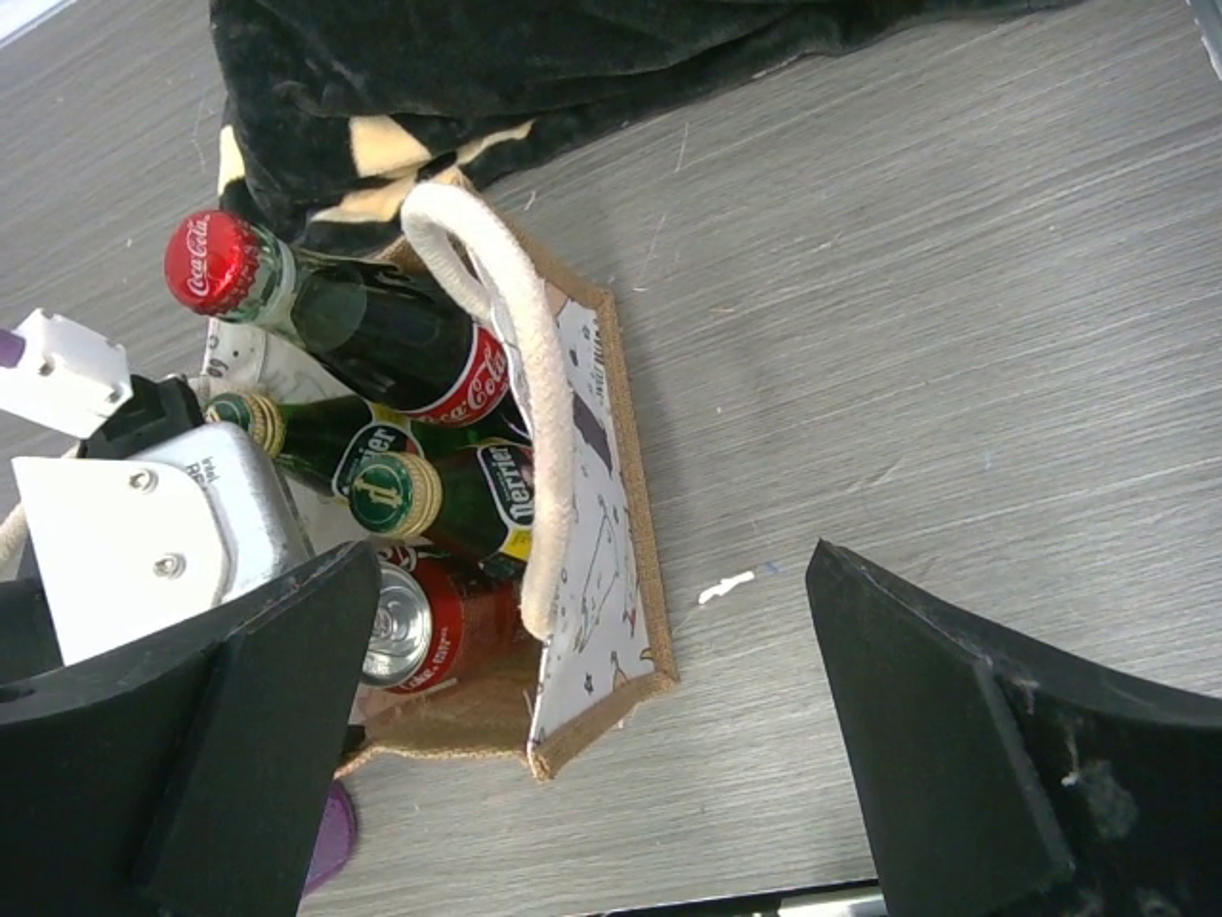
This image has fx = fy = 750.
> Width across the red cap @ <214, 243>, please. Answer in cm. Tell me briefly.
The width of the red cap @ <214, 243> is 2.4cm.
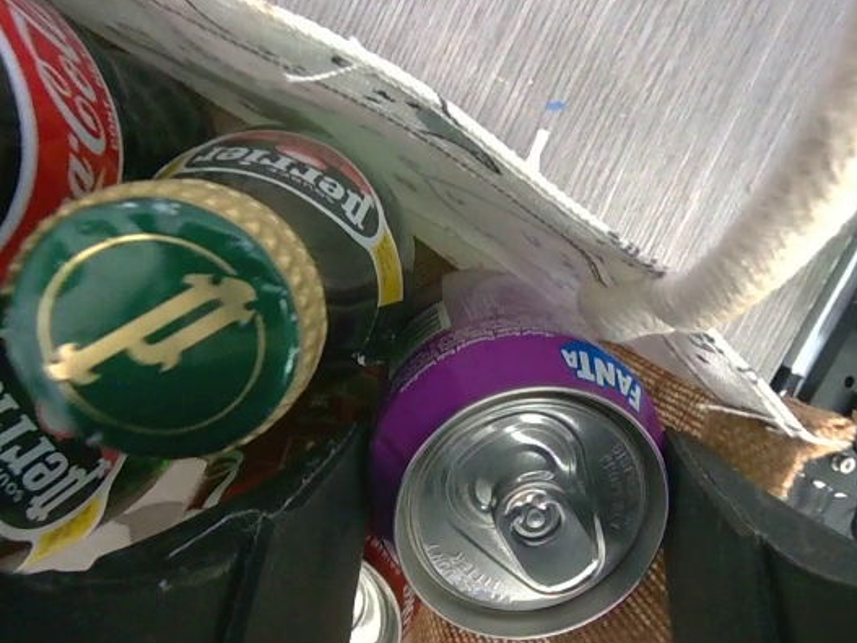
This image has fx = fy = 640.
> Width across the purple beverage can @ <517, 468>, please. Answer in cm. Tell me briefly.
The width of the purple beverage can @ <517, 468> is 6.3cm.
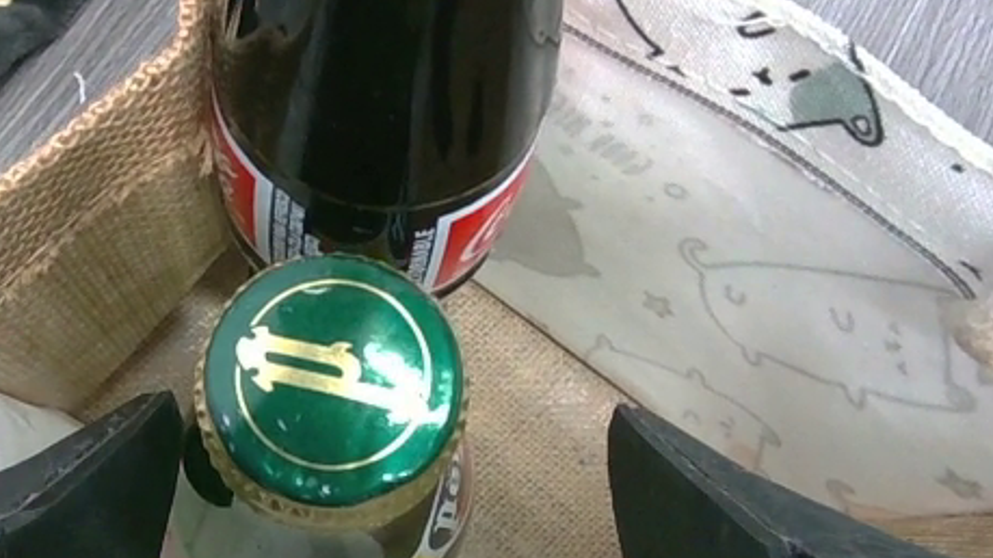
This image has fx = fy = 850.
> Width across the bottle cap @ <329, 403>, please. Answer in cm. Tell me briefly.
The width of the bottle cap @ <329, 403> is 3.7cm.
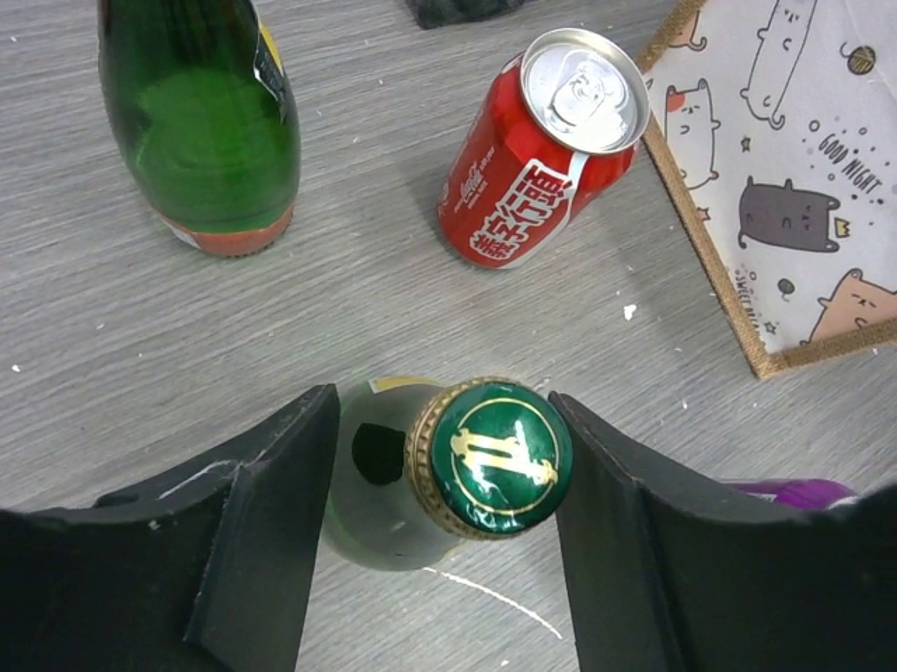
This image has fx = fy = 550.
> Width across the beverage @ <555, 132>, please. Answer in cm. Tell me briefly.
The width of the beverage @ <555, 132> is 5.8cm.
